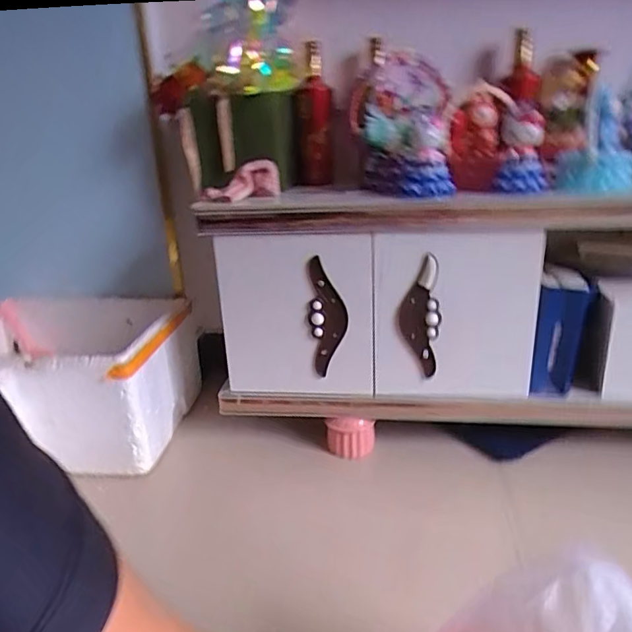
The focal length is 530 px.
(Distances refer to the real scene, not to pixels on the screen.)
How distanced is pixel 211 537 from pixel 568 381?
0.72 meters

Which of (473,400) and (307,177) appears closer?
(473,400)

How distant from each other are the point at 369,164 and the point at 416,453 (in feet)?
1.75

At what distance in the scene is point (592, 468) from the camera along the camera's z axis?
91.1 cm

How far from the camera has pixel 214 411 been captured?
3.687 feet

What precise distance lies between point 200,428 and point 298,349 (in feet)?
1.11

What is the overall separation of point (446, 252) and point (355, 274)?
5.73 inches

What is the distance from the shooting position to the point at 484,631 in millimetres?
443

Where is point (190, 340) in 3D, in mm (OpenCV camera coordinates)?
(-272, 52, 1146)

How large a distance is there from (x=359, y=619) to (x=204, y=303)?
0.70 m

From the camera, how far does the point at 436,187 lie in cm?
78.5

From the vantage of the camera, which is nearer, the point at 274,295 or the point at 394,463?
the point at 274,295

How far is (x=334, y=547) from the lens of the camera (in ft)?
3.26

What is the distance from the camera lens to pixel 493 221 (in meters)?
0.79

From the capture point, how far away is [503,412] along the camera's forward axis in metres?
0.91

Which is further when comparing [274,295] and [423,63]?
[274,295]

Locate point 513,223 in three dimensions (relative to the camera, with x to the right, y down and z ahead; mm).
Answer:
(294, -138, 788)

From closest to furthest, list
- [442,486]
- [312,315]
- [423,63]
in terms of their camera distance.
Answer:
[423,63] < [312,315] < [442,486]

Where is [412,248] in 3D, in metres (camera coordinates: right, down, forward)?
(0.149, -0.104, 0.816)

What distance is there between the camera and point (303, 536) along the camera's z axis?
3.314 feet

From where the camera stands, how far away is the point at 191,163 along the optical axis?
93.6 cm

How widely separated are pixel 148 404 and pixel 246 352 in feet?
0.65

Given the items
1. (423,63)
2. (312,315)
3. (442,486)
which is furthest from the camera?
(442,486)
